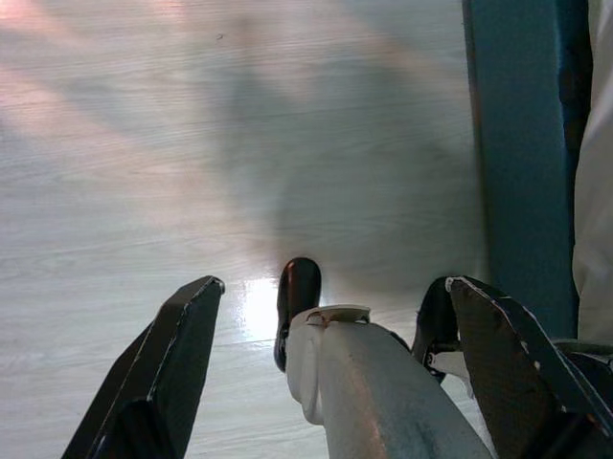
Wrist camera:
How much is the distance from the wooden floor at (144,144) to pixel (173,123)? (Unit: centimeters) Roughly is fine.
Approx. 6cm
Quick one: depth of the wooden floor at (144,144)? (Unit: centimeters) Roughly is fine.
Approx. 62cm
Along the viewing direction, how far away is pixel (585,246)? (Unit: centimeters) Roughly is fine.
Approx. 46cm
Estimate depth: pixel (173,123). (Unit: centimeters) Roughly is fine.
Approx. 62cm
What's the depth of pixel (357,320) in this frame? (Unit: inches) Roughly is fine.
Approx. 13in
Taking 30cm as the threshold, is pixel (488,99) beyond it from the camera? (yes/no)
Yes
